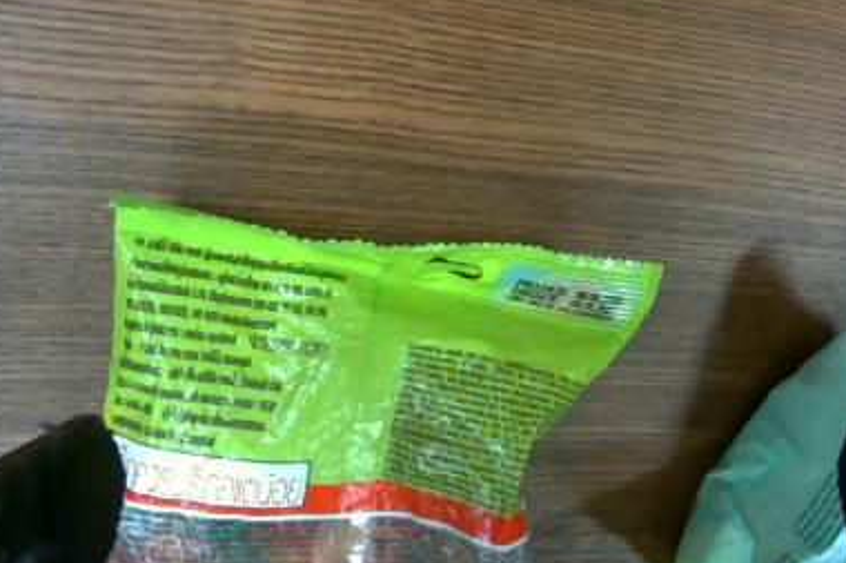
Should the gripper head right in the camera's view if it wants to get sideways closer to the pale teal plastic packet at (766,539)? yes
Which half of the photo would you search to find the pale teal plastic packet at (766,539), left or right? right
